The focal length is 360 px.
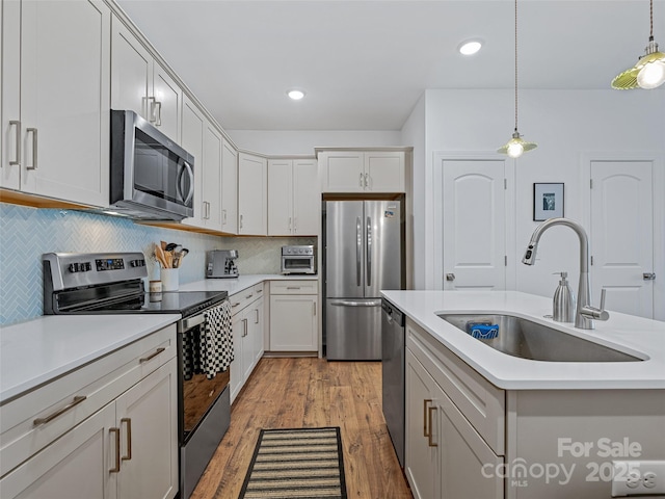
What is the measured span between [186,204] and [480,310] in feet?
6.22

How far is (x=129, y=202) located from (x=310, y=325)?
2702 millimetres

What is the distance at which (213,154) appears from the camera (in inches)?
127

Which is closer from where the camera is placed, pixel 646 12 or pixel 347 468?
pixel 347 468

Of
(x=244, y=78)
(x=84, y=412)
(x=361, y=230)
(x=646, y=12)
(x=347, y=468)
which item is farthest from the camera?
(x=361, y=230)

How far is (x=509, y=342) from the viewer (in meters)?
1.71

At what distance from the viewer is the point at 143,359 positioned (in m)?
1.35

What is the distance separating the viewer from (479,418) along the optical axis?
3.10 feet

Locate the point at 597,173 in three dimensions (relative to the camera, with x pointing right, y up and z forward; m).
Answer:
(2.54, 0.73, 3.47)

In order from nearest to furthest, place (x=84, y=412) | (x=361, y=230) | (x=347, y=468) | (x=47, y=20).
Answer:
(x=84, y=412) → (x=47, y=20) → (x=347, y=468) → (x=361, y=230)

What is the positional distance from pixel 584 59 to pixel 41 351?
390cm

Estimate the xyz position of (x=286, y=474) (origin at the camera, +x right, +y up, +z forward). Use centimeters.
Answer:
(-25, -120, 193)

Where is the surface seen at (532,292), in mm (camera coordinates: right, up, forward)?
(1916, -413, 3473)

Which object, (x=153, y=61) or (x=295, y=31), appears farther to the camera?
(x=295, y=31)

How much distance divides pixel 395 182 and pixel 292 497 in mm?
3165

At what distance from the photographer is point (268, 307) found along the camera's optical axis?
4.07 meters

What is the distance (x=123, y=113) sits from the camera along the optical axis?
5.52 ft

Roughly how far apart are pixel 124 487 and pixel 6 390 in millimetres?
671

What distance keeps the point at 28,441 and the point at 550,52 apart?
3.67 meters

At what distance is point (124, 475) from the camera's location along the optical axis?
1208mm

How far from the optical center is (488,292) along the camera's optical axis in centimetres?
241

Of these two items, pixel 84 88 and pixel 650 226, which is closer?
pixel 84 88

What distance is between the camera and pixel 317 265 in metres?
4.47
